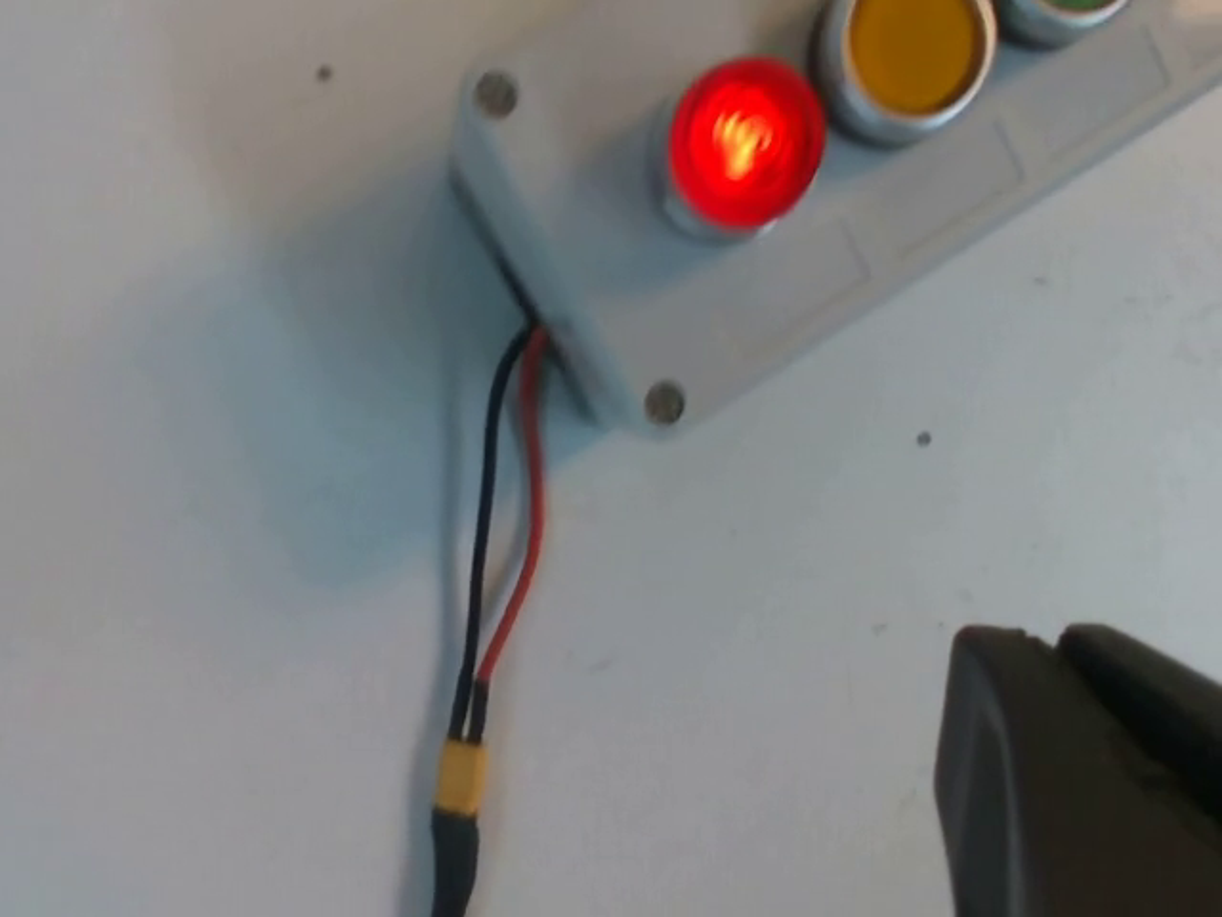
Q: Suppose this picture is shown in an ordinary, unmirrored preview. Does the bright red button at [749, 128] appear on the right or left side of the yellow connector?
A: Right.
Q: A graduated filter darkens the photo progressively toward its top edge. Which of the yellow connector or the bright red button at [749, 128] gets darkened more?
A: The bright red button.
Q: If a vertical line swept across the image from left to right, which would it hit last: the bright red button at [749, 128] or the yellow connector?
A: The bright red button.
